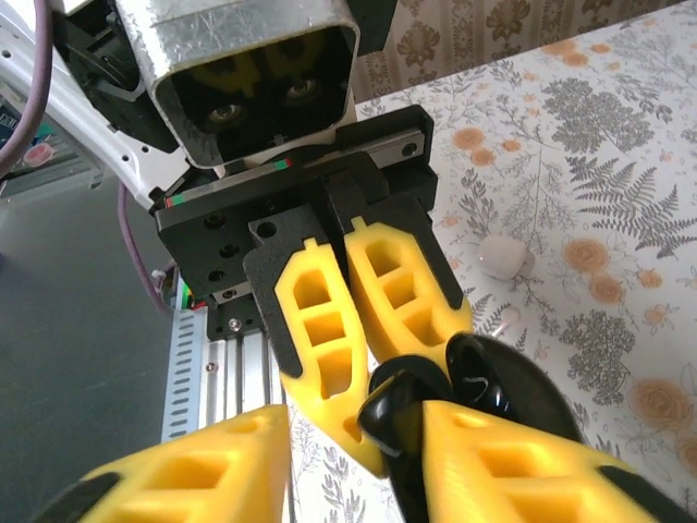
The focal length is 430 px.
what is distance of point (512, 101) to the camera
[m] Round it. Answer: 0.57 m
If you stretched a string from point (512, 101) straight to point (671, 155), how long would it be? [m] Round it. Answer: 0.20 m
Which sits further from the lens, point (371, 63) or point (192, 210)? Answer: Point (371, 63)
